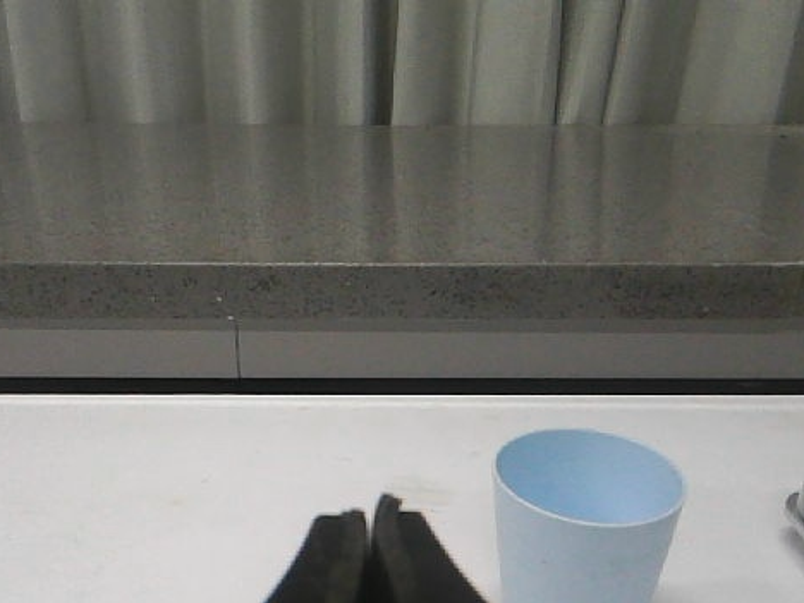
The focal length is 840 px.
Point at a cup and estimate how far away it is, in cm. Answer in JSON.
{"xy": [590, 502], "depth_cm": 38.5}
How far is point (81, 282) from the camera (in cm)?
55.7
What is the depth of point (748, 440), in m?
0.535
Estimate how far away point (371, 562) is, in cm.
11.4
